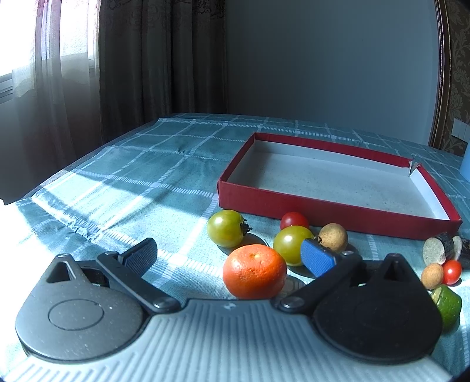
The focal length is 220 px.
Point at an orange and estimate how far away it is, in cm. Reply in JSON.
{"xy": [255, 271], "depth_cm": 13.1}
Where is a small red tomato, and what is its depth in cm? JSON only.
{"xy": [289, 219], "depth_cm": 19.6}
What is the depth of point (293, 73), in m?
1.067
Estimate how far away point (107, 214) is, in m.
0.223
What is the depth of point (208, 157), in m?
0.367
